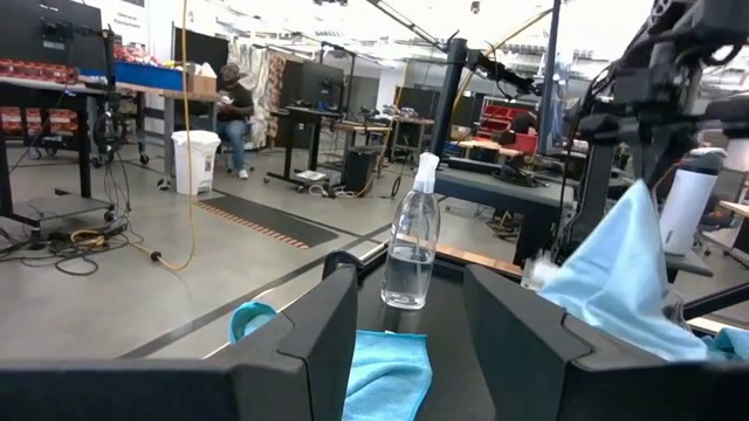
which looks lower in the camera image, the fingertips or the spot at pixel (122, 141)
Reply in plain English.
In the camera image, the fingertips appear lower than the spot at pixel (122, 141).
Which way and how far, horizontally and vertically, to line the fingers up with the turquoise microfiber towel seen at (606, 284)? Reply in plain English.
You'd go 26 cm right and 18 cm down.
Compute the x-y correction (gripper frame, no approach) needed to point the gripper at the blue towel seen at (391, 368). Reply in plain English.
It's 1 cm right and 27 cm down in the gripper's frame.
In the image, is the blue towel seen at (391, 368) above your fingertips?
No.
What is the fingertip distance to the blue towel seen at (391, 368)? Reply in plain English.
38 cm from the fingertips.
